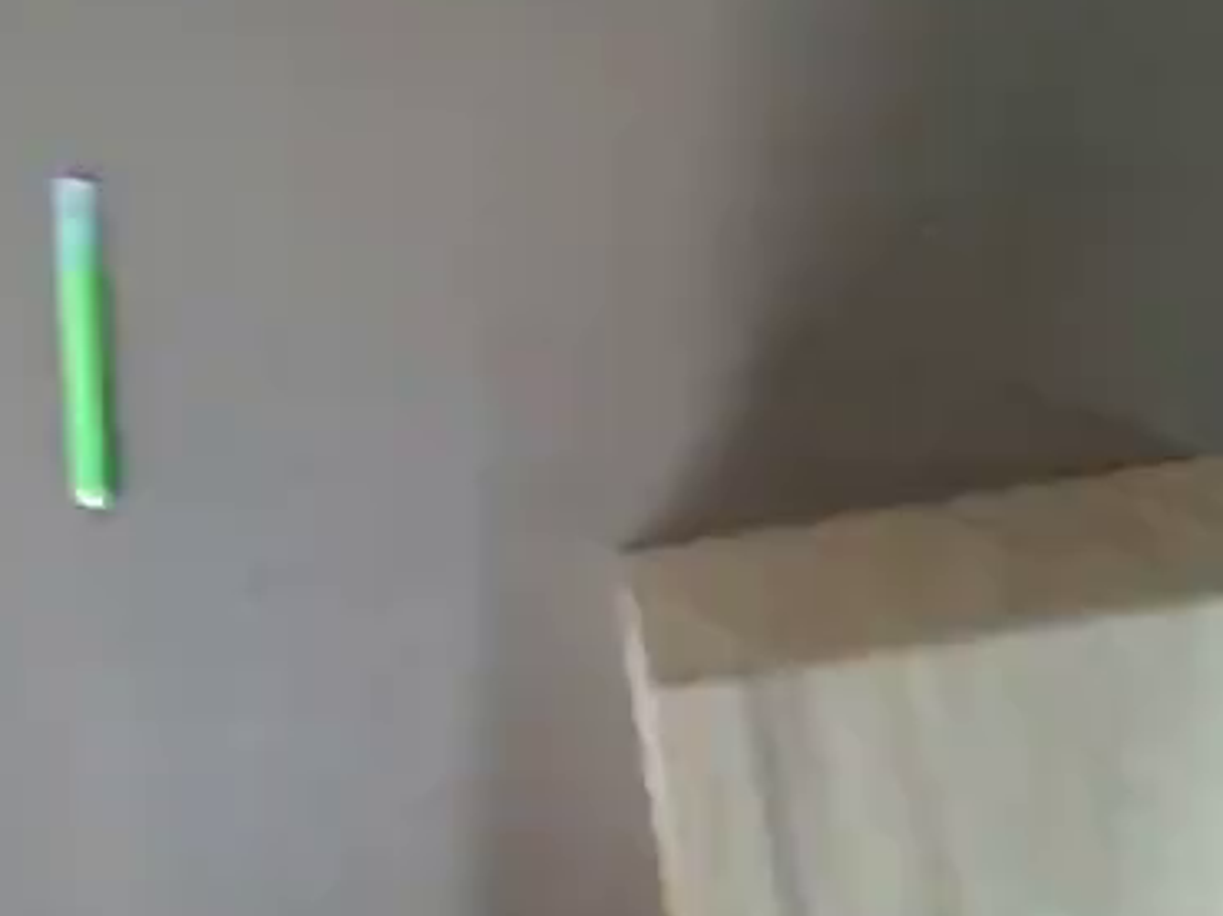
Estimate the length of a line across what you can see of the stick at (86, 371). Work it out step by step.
True span: about 13.6 cm
Edges: (75, 176), (94, 509)
Span in pixels = sqrt((94 - 75)^2 + (509 - 176)^2) = 334 px
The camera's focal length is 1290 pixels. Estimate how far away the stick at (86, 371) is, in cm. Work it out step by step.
Depth = focal length * true span / span in pixels = 1290 * 13.6 / 334 = 52.5 cm
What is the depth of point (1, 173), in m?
0.516
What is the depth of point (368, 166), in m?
0.517
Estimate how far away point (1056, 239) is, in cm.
52.3
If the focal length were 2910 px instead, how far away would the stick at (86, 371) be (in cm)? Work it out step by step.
Depth = focal length * true span / span in pixels = 2910 * 13.6 / 334 = 118.5 cm
